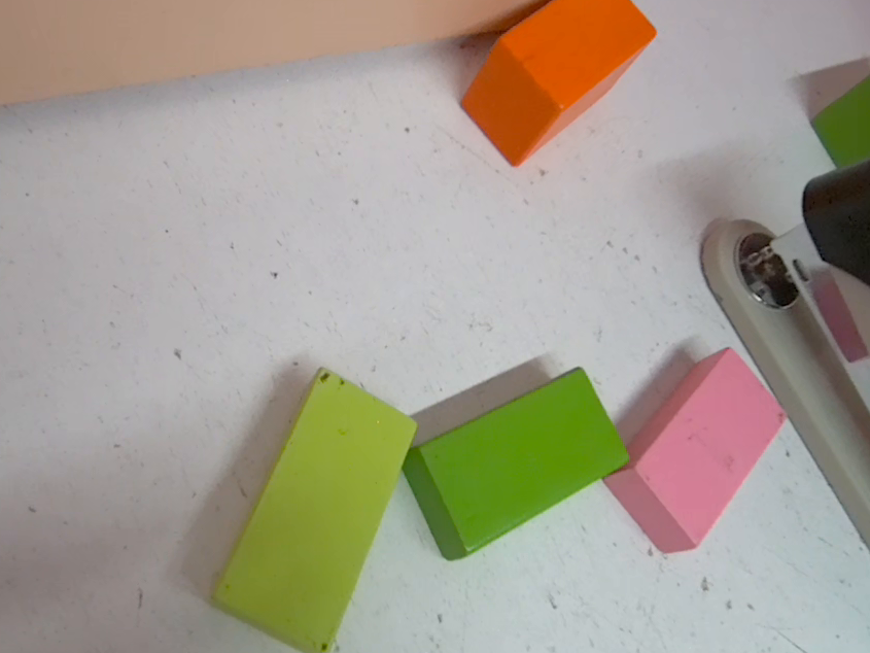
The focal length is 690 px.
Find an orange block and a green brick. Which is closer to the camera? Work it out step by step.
Orange block: at (556, 63), depth ≈ 21.2 cm
Green brick: at (487, 475), depth ≈ 17.9 cm
Comparison: 17.9 < 21.2
Answer: green brick
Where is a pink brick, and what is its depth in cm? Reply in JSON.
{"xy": [700, 445], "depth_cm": 20.3}
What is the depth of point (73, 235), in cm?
18.1
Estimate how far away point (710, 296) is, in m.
0.242
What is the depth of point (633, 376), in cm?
22.1
